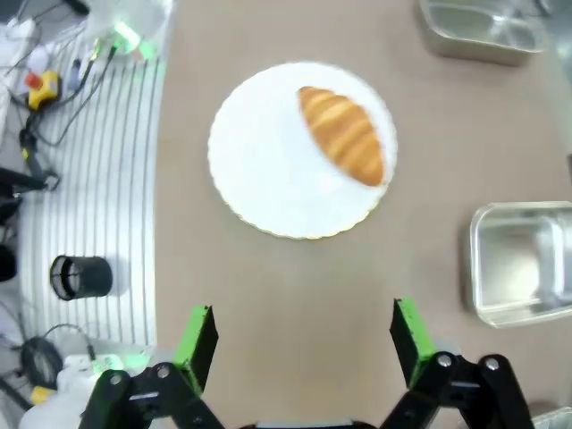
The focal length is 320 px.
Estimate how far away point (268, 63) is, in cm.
40.5
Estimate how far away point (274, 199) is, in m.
0.37
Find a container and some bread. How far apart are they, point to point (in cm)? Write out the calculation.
Container: at (523, 263), depth: about 32.7 cm
Bread: at (341, 134), depth: about 33.5 cm
Offset across the image: about 28.0 cm
Depth offset = 33.5 - 32.7 = 0.8 cm
Straight-line distance = sqrt(offset across the image^2 + depth offset^2) = sqrt(28.0^2 + 0.8^2) = 28.0 cm
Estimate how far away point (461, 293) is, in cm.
33.7
